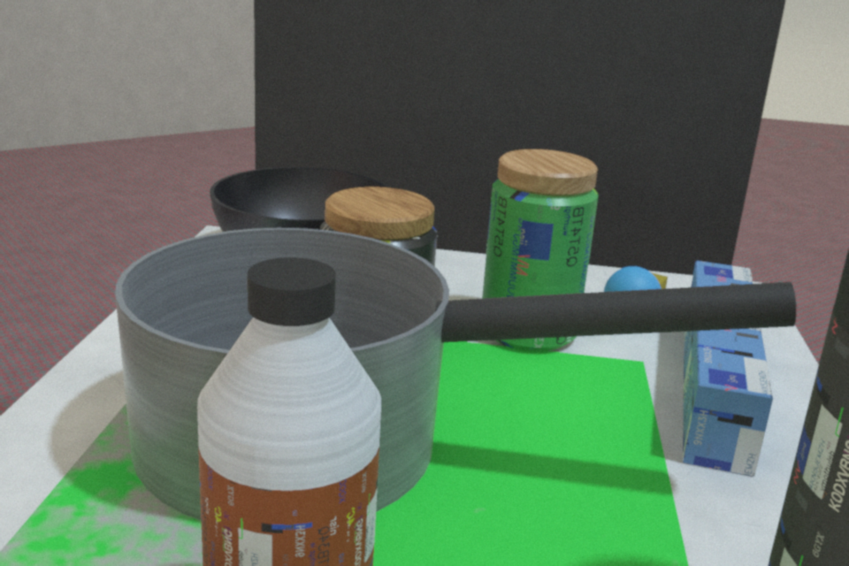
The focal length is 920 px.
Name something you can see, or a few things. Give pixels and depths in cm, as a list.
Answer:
- jar (539, 230): 59.8 cm

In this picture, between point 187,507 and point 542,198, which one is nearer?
point 187,507

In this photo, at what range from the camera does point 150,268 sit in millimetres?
504

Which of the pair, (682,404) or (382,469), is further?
(682,404)

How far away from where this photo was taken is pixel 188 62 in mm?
3632

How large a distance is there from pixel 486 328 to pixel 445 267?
0.318 meters

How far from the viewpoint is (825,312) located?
240.3 cm

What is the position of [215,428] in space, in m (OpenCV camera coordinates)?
(-0.071, 0.049, 0.311)

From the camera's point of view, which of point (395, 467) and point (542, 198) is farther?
point (542, 198)

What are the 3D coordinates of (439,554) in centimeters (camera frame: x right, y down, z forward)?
(0.7, 12.8, 43.2)

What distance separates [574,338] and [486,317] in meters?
0.201

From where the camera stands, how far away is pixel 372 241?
546mm

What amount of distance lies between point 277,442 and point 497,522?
18.8 centimetres

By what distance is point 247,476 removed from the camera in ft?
1.014

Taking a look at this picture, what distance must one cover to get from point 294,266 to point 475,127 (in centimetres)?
66.5

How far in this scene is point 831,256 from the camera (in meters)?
2.824

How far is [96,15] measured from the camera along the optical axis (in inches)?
132.25

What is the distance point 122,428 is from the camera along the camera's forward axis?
20.26 inches
